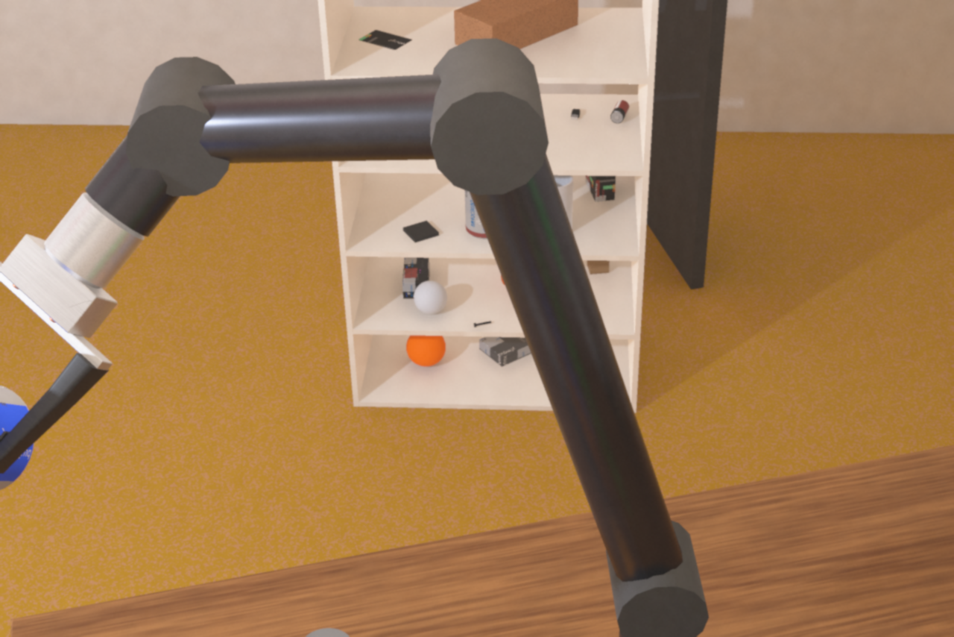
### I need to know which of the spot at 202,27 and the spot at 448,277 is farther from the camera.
The spot at 202,27.

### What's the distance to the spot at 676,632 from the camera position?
Roughly 1.00 m.

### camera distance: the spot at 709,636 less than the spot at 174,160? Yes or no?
No.

